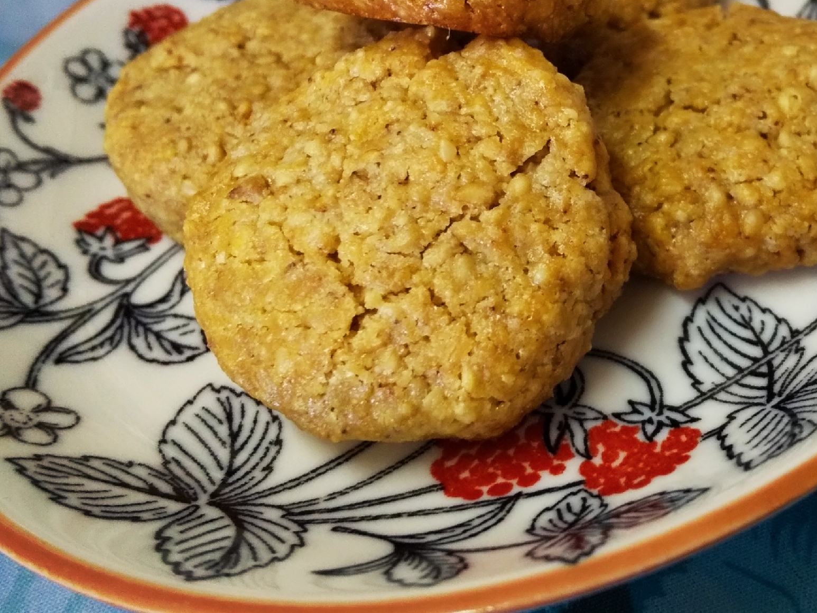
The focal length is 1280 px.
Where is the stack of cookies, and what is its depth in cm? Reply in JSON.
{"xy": [481, 142], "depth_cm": 19.2}
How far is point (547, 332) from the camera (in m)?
0.18
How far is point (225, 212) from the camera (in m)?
0.20
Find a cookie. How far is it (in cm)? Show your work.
Position in the image: (410, 242)
Endpoints: (213, 350), (597, 140)
Size in the image = sqrt((597 - 213)**2 + (350 - 140)**2) = 438 px
True size ~ 6.5 cm
Distance = focal length * true size / size in the image = 1280 * 6.5 / 438 = 19.0 cm
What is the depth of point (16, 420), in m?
0.21
